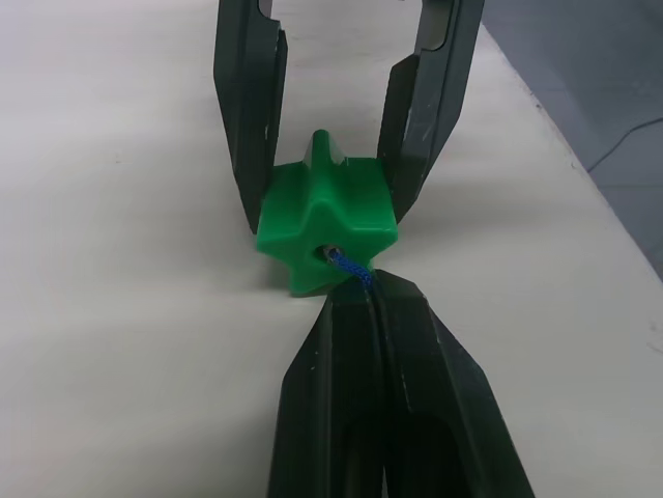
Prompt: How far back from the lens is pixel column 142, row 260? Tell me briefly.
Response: From the lens, pixel column 142, row 260 is about 11.9 centimetres away.

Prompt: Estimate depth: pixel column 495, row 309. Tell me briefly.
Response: The camera sees pixel column 495, row 309 at a depth of 11.0 centimetres.

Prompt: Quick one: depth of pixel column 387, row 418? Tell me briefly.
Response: Seen from the camera, pixel column 387, row 418 lies at a depth of 6.3 centimetres.

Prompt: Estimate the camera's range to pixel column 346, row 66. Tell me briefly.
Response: Along the camera's viewing axis, pixel column 346, row 66 is 18.0 centimetres out.

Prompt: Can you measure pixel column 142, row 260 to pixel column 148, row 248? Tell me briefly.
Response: Measured in 3D, the distance from pixel column 142, row 260 to pixel column 148, row 248 is 0.4 centimetres.

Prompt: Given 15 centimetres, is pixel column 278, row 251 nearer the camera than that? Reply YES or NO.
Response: YES

